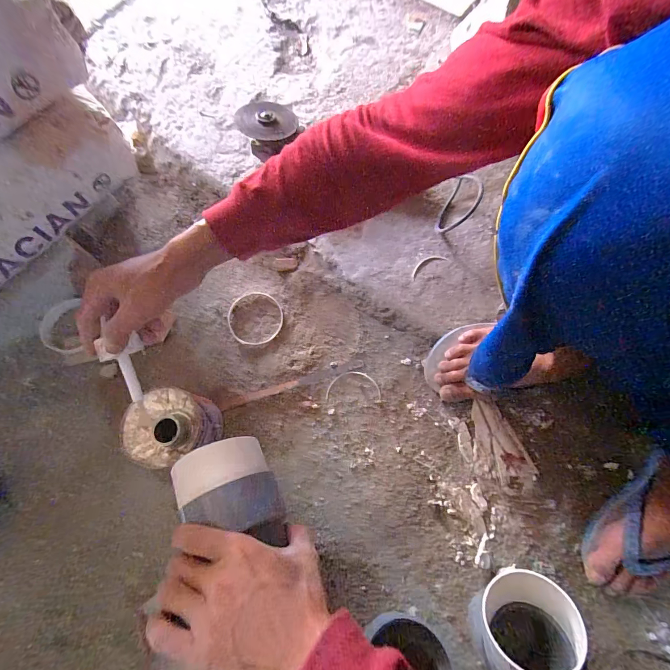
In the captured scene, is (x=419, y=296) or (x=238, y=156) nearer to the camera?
(x=419, y=296)

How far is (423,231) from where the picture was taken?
1.920ft

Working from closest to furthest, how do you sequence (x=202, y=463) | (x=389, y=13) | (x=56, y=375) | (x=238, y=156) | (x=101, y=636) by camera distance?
(x=202, y=463) → (x=101, y=636) → (x=56, y=375) → (x=238, y=156) → (x=389, y=13)

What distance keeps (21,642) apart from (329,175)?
0.696 metres

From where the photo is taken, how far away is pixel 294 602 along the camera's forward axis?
237mm

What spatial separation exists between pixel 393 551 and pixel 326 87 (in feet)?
2.692

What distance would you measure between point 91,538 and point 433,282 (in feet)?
2.063

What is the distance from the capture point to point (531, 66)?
19.8 centimetres

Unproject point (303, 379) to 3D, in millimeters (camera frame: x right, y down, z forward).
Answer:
(-49, 71, 545)

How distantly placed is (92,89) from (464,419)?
3.128ft

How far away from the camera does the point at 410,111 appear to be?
0.888 ft

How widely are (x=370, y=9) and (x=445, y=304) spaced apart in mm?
698

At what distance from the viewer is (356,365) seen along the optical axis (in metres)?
0.549

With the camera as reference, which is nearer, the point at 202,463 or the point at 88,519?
the point at 202,463

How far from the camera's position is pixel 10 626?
1.489 ft

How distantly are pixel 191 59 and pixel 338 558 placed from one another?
0.964 m

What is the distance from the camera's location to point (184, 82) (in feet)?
2.285

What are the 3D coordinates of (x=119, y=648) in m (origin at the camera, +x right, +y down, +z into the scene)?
(-0.282, 0.411, 0.449)

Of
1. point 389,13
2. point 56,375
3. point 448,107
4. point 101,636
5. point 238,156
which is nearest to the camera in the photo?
point 448,107

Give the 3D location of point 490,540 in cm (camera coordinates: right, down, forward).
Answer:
(22.0, 29.1, 48.5)

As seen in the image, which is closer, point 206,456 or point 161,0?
point 206,456

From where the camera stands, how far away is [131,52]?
0.727 metres

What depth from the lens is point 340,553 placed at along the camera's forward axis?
18.89 inches
